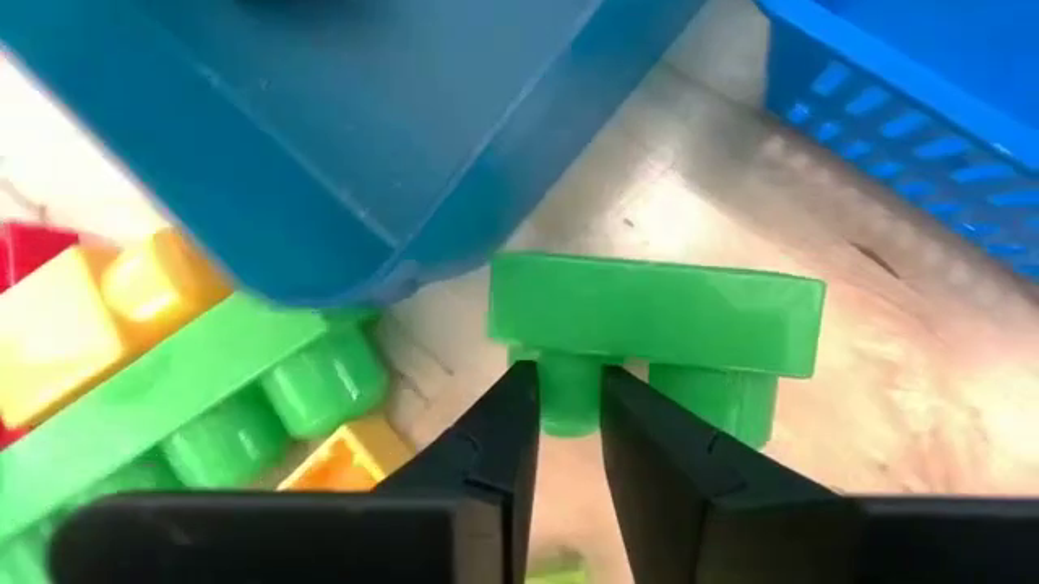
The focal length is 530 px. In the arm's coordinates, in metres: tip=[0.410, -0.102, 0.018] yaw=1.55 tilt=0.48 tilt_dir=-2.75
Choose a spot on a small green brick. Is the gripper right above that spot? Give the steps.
Small green brick: pixel (658, 315)
Where the gripper would land: (571, 385)
Gap right in the image ≈ 0.017 m
Gap up in the image ≈ 0.014 m
Image right, in the arm's axes = (cos(yaw), sin(yaw)) = (cos(1.55), sin(1.55)) = (0.021, 1.000)
Image up, in the arm's axes = (-sin(yaw), cos(yaw)) = (-1.000, 0.021)
Move = gap right × image right + gap up × image up = 0.017 × (0.021, 1.000) + 0.014 × (-1.000, 0.021) = (-0.014, 0.017) m
New position = tip + move = (0.410, -0.102) + (-0.014, 0.017) = (0.396, -0.085) m
Length of the move = √((-0.014)² + 0.017²) = 0.022 m
Lined up (within 0.02 m)? 0.022 ≥ 0.02, so no
